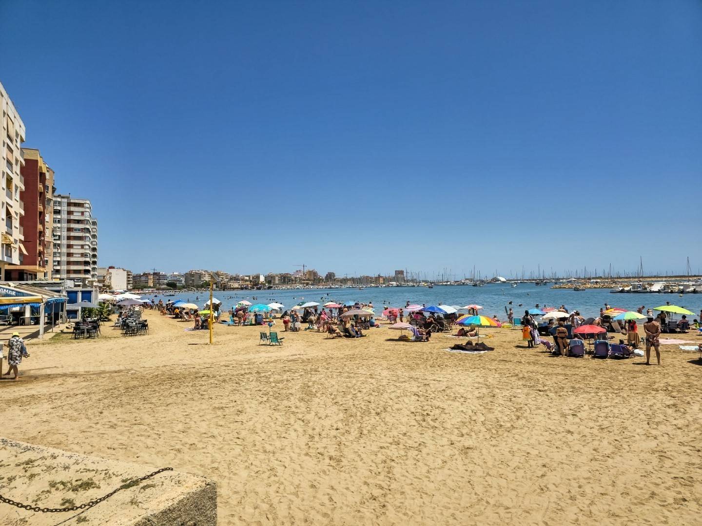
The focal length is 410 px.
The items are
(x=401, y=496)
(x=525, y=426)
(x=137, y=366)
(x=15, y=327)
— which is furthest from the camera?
(x=15, y=327)

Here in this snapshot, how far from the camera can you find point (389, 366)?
12656 mm

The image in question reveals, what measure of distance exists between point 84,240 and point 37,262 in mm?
46510

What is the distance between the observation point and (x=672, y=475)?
18.1 ft

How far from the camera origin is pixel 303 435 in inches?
271

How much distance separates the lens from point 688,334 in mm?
20750

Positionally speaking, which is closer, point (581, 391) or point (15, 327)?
point (581, 391)

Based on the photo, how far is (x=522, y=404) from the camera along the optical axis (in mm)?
8461

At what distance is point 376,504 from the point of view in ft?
16.2

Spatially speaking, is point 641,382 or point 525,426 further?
point 641,382

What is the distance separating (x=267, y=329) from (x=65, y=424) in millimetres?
18005

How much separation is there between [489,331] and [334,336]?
8837 mm

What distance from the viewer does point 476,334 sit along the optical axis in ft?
63.8

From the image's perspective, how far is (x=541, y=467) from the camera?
5.78 m

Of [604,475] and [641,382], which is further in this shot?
[641,382]

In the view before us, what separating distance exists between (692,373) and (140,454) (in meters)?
13.4

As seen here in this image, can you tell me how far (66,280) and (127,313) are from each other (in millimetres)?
8992

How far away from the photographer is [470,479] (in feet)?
18.1

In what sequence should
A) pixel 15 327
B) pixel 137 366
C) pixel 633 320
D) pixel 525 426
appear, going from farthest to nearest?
pixel 15 327, pixel 633 320, pixel 137 366, pixel 525 426

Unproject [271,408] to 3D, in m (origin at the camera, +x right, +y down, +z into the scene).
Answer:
(-1.60, 2.93, 8.23)

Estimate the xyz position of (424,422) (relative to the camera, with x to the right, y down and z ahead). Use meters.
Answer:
(1.35, 2.91, 7.48)

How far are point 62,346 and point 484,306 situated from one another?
163ft

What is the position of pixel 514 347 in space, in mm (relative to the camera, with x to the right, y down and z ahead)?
(6815, 3504, 17062)
